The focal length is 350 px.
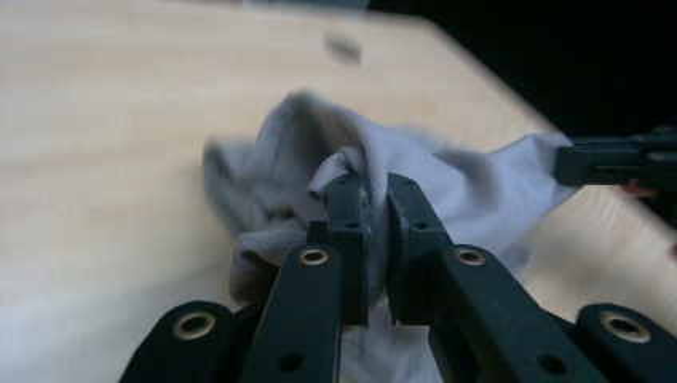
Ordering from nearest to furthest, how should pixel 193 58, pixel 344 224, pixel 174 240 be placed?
pixel 344 224
pixel 174 240
pixel 193 58

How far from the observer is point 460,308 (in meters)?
0.06

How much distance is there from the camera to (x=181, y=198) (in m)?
0.20

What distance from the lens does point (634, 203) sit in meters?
0.40

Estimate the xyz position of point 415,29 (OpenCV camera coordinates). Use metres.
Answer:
(0.117, -0.247, 0.524)

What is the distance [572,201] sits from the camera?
353 mm

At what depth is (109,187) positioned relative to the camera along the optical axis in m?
0.18

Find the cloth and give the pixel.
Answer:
(415,160)

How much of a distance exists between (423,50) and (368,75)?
15.7cm

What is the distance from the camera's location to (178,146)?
8.63 inches

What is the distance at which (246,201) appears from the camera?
18.3cm

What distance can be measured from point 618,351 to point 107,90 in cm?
27.9

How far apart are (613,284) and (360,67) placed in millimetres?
311

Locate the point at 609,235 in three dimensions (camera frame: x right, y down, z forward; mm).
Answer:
(264, 42, 336)

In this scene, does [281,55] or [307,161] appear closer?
[307,161]

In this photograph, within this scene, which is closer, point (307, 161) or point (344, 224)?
point (344, 224)

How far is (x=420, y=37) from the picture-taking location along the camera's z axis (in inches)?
19.98

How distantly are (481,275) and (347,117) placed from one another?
0.07 metres
